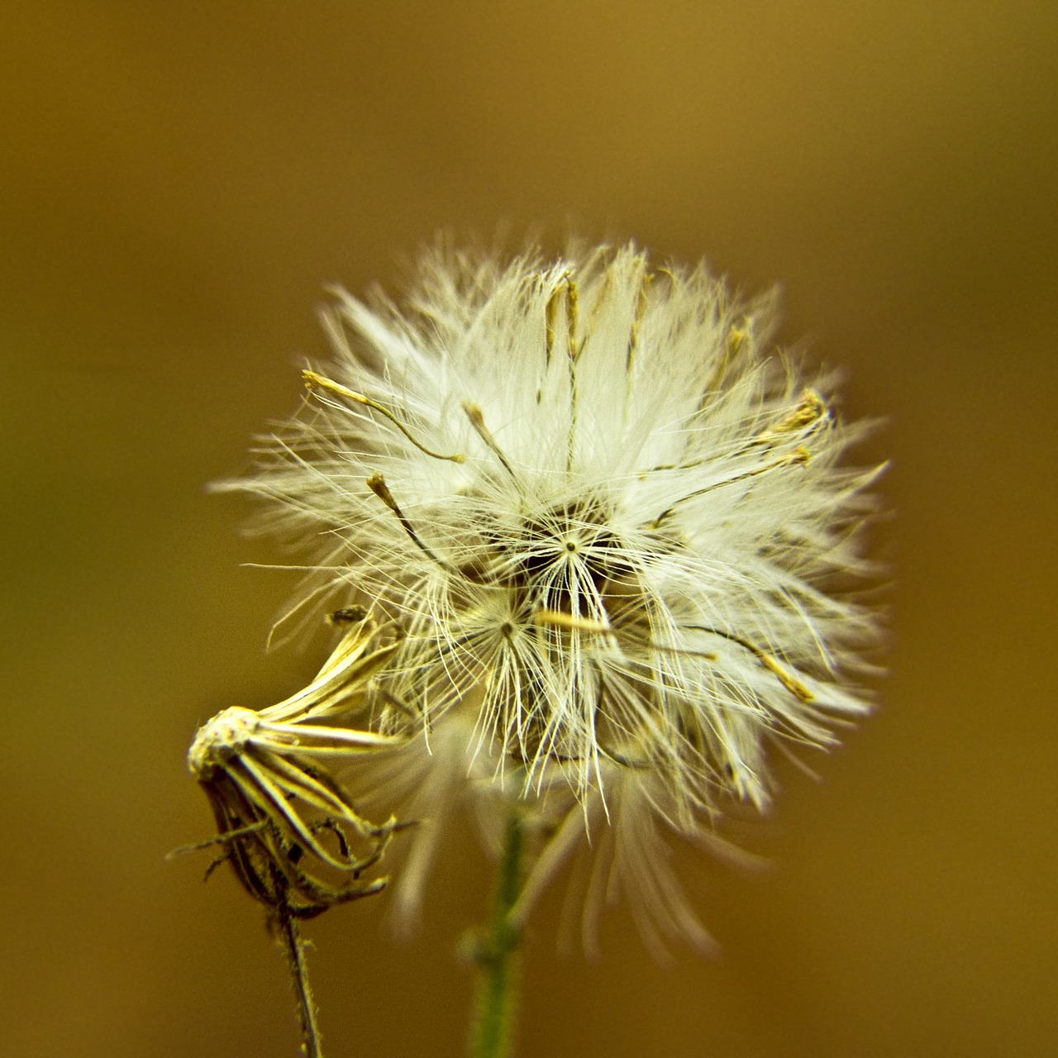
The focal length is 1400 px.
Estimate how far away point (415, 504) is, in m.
0.05
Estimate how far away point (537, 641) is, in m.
0.04
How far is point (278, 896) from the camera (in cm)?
4.0
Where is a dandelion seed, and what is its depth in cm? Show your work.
Pixel: (581, 548)
Edges: (427, 252), (702, 940)
Size in the image = sqrt((702 - 427)^2 + (940 - 252)^2) = 741 px
Actual size ≈ 2.5 cm
Depth = focal length * actual size / size in the image = 1400 * 2.5 / 741 = 4.7 cm
